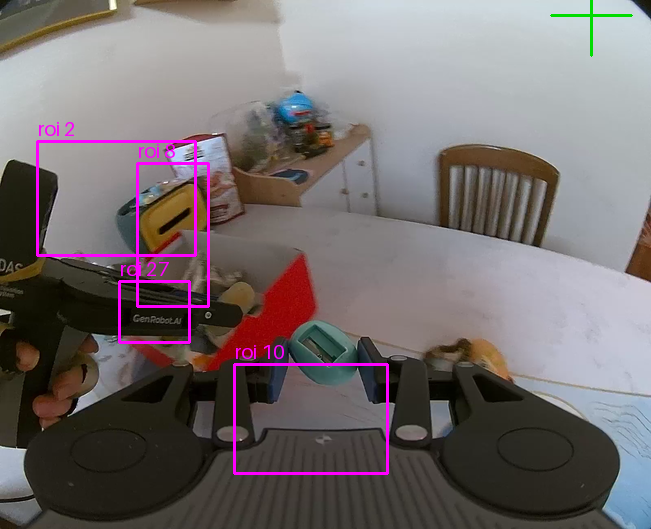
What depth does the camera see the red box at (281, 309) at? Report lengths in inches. 15 inches
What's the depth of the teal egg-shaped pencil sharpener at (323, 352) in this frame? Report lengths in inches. 5 inches
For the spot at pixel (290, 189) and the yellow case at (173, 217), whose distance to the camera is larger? the spot at pixel (290, 189)
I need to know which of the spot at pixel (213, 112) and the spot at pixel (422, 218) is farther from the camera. the spot at pixel (422, 218)
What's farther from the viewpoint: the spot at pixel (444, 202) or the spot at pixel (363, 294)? the spot at pixel (444, 202)
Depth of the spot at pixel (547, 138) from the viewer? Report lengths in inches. 32 inches
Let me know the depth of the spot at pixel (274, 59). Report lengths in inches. 40 inches
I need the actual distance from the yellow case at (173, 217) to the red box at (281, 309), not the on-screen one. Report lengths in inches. 16 inches
